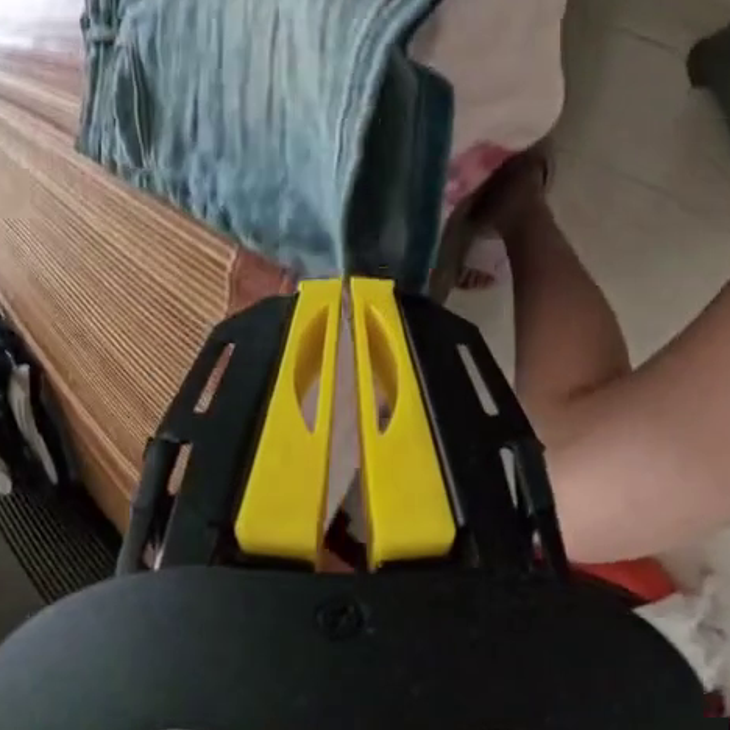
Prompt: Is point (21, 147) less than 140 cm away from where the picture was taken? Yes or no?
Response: yes

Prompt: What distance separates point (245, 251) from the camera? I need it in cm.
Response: 50.1 cm from the camera.

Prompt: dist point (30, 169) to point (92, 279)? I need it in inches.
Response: The distance is about 15.3 in.

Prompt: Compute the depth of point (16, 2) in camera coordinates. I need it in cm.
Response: Roughly 62.6 cm.

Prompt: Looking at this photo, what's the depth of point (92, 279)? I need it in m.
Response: About 0.763 m.

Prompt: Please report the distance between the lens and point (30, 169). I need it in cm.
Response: 79.4 cm or so.

